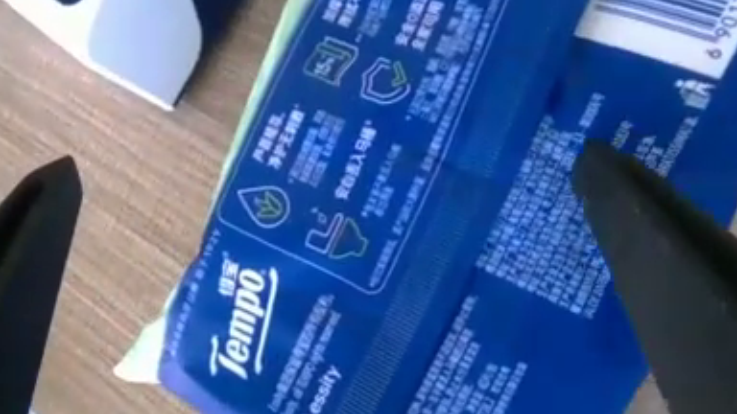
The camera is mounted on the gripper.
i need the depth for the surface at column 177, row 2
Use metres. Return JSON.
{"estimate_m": 0.185}

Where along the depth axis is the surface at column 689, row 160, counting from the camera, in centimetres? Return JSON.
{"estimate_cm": 12.4}

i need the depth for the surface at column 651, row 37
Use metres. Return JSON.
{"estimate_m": 0.125}

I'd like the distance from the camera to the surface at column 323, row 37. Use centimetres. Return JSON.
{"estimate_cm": 14.3}

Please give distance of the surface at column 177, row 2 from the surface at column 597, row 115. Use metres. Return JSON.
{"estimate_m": 0.125}

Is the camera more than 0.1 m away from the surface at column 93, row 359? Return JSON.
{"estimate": true}

